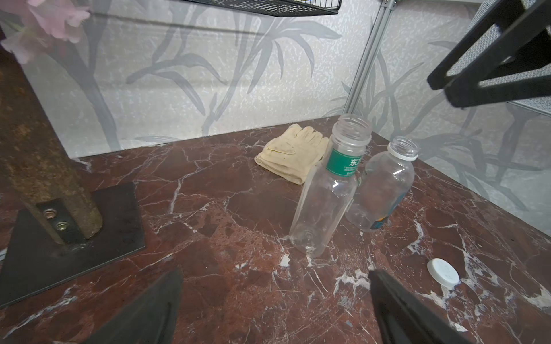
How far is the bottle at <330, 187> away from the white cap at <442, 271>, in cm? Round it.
26 centimetres.
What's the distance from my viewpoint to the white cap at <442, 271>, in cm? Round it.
31 centimetres.
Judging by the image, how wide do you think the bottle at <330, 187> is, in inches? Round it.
2 inches.
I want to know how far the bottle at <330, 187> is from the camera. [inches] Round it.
9 inches.
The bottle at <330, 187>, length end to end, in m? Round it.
0.21 metres.
